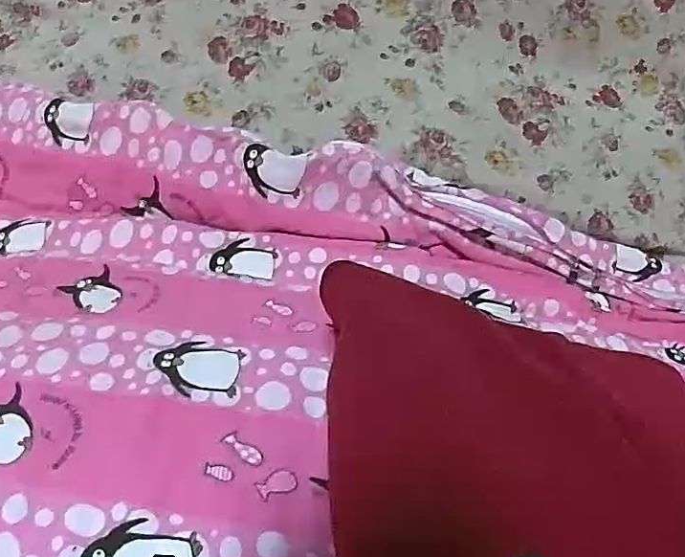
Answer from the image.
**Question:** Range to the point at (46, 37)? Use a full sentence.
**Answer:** From the viewpoint of this photo, the point at (46, 37) is 50.0 cm away.

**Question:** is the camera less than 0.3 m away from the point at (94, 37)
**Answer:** no

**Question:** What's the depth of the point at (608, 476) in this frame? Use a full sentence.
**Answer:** The camera is separated from the point at (608, 476) by 19.9 cm.

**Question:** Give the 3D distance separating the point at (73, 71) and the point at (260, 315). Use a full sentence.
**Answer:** The straight-line distance between the point at (73, 71) and the point at (260, 315) is 31.9 cm.

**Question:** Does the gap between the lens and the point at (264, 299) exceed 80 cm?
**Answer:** no

